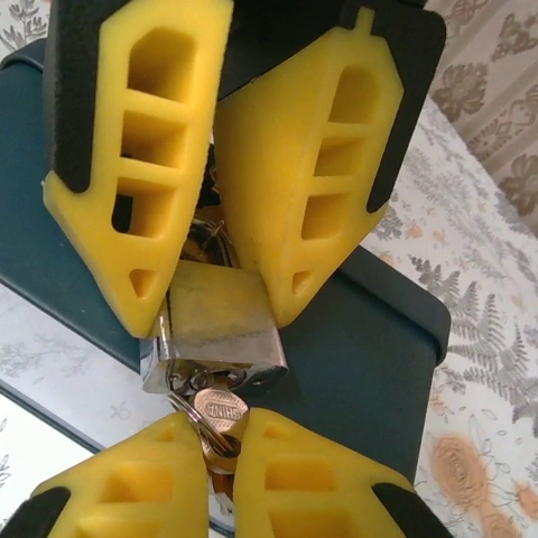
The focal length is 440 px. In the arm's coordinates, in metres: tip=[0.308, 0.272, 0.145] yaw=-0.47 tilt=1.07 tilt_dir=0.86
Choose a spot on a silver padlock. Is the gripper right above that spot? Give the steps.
Silver padlock: at (214, 335)
Where the gripper would land: (219, 435)
Gap right in the picture ~ -0.006 m
Gap up in the picture ~ 0.017 m
Picture right, in the arm's axes = (cos(yaw), sin(yaw)) = (cos(-0.47), sin(-0.47)) = (0.892, -0.453)
Picture up, in the arm's axes = (-sin(yaw), cos(yaw)) = (0.453, 0.892)
Move = gap right * picture right + gap up * picture up = -0.006 * (0.892, -0.453) + 0.017 * (0.453, 0.892) = (0.002, 0.018) m
New position = tip + move = (0.308, 0.272) + (0.002, 0.018) = (0.310, 0.290) m
Length of the move = sqrt(0.002**2 + 0.018**2) = 0.018 m
Lined up (within 0.02 m)? 0.018 < 0.02, so yes
